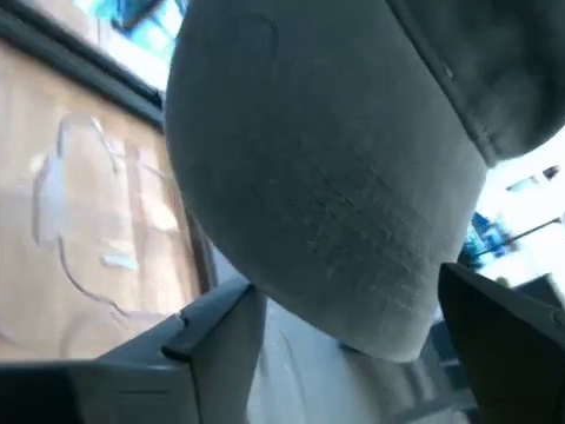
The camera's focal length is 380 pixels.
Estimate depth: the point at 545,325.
Close to 0.064 m.
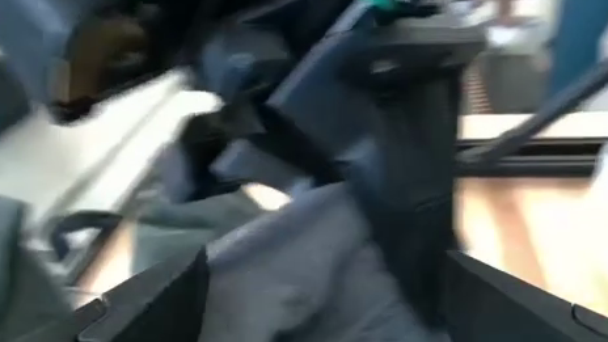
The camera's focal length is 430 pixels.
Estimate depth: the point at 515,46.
Close to 3.215 m.
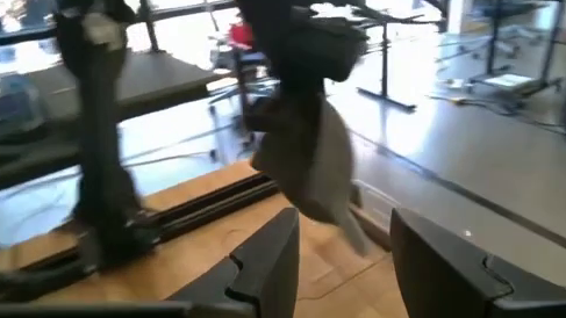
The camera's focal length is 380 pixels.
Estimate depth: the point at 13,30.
Close to 3.255 m.
